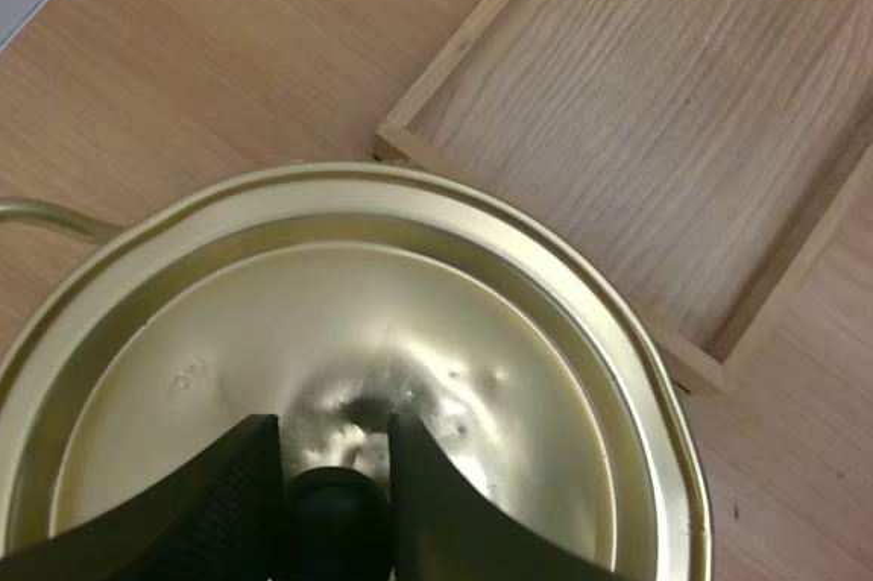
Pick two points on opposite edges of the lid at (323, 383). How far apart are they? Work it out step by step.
Actual span: about 15.6 cm
Edge pixels: (11, 349), (685, 424)
Span in pixels = sqrt((685 - 11)^2 + (424 - 349)^2) = 678 px
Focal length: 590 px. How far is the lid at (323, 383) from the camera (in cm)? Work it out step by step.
Distance = focal length * actual span / span in pixels = 590 * 15.6 / 678 = 13.6 cm
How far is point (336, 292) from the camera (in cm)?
14.8
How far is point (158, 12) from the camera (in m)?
0.24
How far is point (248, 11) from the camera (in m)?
0.24
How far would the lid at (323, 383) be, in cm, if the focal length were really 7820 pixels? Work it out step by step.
Distance = focal length * actual span / span in pixels = 7820 * 15.6 / 678 = 179.9 cm
